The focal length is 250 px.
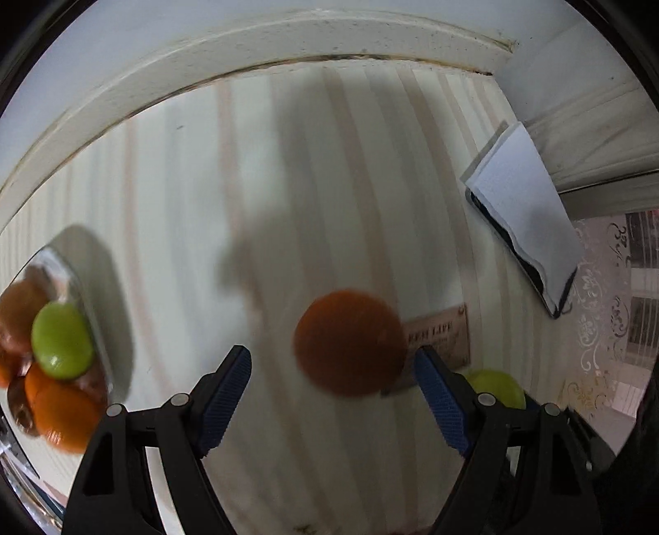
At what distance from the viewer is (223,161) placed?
5.10 inches

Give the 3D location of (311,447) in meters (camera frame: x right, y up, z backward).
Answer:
(-0.013, -0.116, -0.145)

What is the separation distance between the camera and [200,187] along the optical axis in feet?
0.423

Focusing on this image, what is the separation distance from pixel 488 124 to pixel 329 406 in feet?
0.816

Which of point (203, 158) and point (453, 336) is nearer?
point (203, 158)

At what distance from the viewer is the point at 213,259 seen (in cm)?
13.2

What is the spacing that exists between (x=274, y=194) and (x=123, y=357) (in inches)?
6.04

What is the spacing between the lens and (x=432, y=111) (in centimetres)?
14.4

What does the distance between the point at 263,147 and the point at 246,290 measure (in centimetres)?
8.5

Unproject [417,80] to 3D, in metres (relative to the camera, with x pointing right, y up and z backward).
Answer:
(0.067, 0.154, -0.141)

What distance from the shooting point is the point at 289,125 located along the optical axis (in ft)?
0.437

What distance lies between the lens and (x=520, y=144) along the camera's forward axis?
0.430 ft

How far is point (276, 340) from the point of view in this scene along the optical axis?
5.48 inches

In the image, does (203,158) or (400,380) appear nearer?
(203,158)

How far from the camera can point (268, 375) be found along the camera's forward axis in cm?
13.9

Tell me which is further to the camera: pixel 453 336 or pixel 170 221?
pixel 453 336

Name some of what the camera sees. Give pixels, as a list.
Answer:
- dark orange fruit [350,344]
- glass bowl [53,273]
- green apple [62,340]
